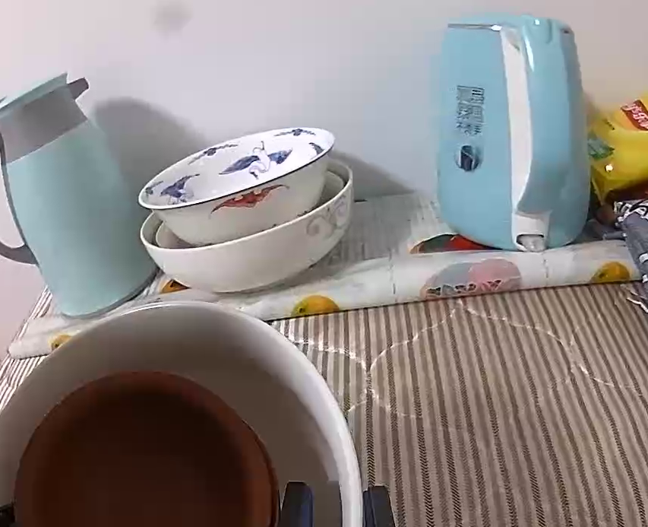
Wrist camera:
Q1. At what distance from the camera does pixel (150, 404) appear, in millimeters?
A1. 122

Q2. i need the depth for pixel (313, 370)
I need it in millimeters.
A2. 109

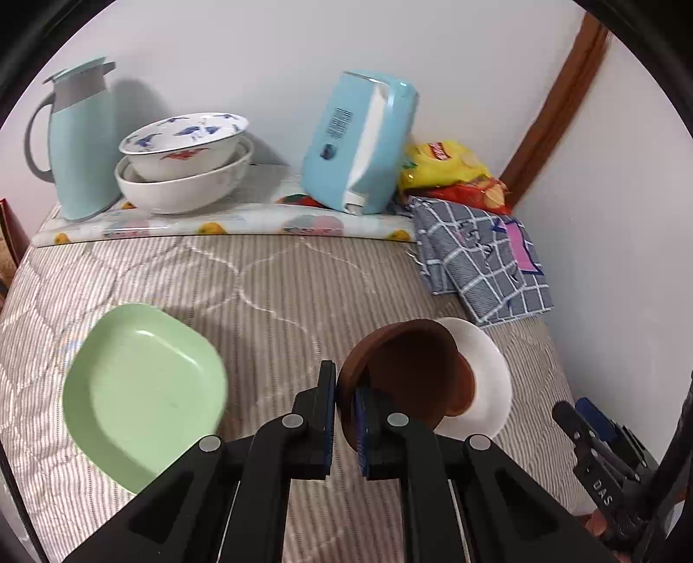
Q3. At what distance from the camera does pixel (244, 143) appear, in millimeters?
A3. 302

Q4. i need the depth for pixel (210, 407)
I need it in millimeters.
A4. 167

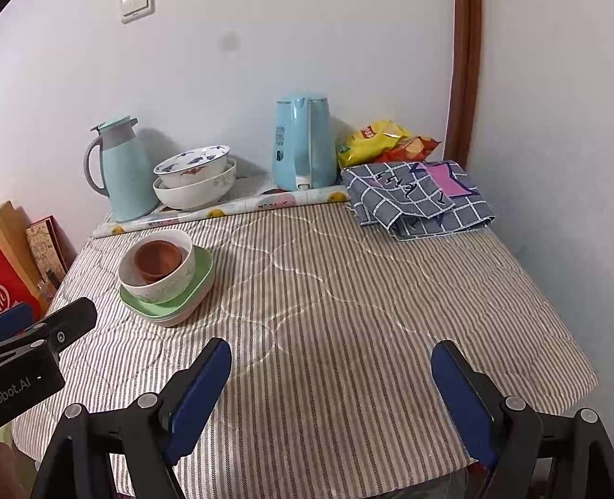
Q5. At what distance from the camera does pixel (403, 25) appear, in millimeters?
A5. 523

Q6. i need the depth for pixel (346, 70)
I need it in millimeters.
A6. 595

